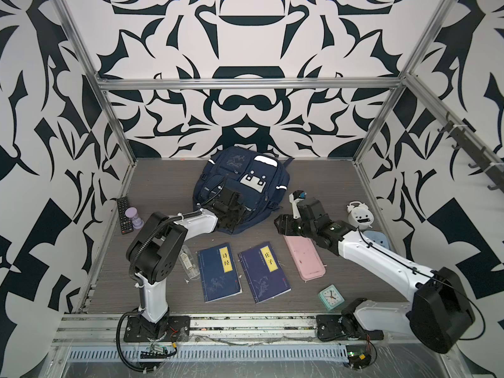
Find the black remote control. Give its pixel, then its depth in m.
(123, 202), 1.040 m
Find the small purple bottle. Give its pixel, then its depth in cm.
(132, 213), 92.2 cm
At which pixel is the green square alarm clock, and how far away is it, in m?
(330, 296), 0.804 m
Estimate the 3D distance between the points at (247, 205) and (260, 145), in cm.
37.9
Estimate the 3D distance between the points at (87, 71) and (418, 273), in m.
1.16
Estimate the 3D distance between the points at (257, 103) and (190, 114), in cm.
30.8
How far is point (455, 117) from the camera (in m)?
0.73
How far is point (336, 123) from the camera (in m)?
1.14
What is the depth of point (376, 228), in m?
1.00
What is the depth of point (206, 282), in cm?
84.2
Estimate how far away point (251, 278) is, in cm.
85.2
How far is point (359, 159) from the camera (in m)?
1.27
